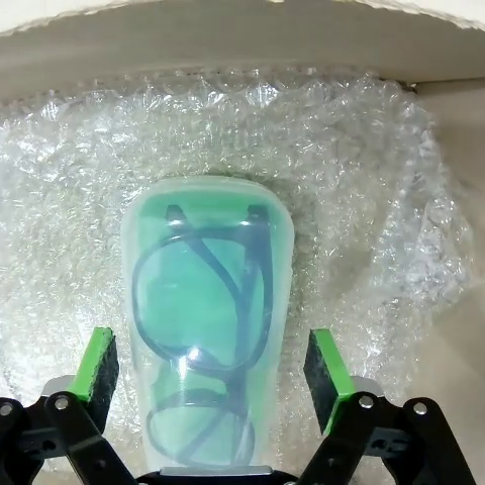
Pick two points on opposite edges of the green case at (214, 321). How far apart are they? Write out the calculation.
True size ~ 6.0 cm
Edges: (130, 324), (285, 320)
Size in pixels = sqrt((285 - 130)**2 + (324 - 320)**2) = 155 px
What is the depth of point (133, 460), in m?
0.202
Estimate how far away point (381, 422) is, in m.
0.087
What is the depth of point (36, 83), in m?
0.106
